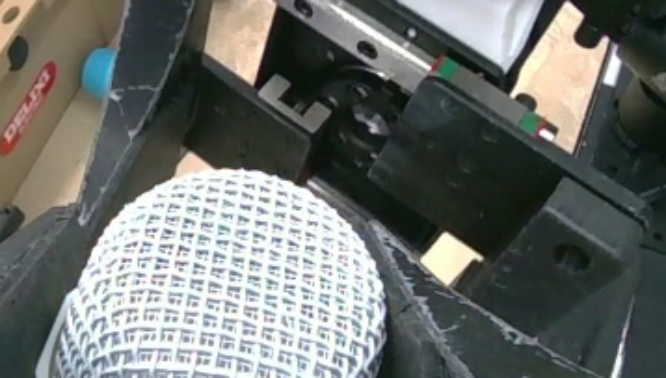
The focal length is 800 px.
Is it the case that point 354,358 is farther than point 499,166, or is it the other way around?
point 499,166

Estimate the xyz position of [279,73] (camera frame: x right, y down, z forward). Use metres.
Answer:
(-0.016, -0.035, 0.237)

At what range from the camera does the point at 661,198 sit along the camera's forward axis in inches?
23.52

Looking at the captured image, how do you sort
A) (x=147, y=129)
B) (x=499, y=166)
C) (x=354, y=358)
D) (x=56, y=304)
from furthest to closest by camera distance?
1. (x=147, y=129)
2. (x=499, y=166)
3. (x=56, y=304)
4. (x=354, y=358)

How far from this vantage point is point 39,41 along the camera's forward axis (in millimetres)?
526

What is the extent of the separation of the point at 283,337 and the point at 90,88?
55.5cm

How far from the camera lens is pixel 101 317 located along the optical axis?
0.10 metres

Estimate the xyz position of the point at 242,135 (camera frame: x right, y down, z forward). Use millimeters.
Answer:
(-28, -17, 246)

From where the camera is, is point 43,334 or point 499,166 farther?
point 499,166

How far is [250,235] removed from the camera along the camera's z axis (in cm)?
10.9

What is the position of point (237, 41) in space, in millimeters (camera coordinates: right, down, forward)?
(-82, -124, 663)

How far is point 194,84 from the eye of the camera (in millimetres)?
233

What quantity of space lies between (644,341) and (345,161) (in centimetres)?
37.7

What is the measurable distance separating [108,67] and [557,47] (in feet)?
1.20

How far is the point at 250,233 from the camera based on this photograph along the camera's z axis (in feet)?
0.36

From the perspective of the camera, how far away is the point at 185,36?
0.20 meters

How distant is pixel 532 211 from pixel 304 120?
70 millimetres

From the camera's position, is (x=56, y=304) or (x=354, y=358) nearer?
(x=354, y=358)

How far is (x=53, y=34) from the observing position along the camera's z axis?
1.797 ft

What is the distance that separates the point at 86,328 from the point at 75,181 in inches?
20.52

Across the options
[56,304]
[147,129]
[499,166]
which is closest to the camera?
[56,304]

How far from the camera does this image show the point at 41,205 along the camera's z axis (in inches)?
23.06

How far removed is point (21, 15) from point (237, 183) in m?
0.40
